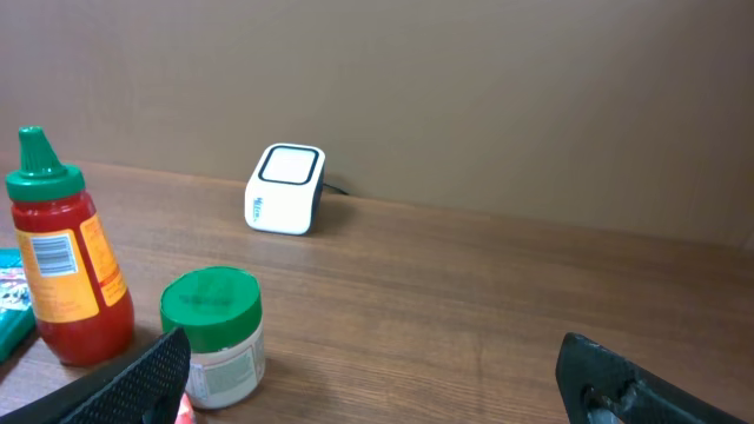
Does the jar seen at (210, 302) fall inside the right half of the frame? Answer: no
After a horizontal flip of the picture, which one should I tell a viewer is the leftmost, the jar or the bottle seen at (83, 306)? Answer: the jar
